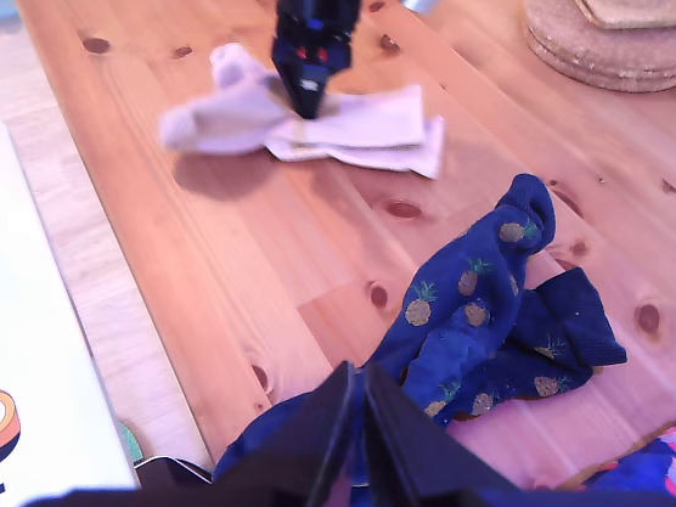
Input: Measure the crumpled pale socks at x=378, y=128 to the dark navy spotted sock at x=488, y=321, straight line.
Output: roughly 20.2 centimeters
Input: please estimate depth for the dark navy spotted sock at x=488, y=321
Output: roughly 32.4 centimeters
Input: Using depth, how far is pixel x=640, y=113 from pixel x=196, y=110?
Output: roughly 39.7 centimeters
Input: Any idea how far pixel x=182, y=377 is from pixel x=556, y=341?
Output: roughly 23.0 centimeters
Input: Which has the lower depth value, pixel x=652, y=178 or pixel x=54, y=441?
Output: pixel x=54, y=441
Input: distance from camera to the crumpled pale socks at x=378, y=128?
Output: roughly 45.4 centimeters
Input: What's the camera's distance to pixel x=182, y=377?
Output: roughly 34.3 centimeters
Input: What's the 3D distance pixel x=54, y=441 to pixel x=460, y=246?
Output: roughly 25.4 centimeters
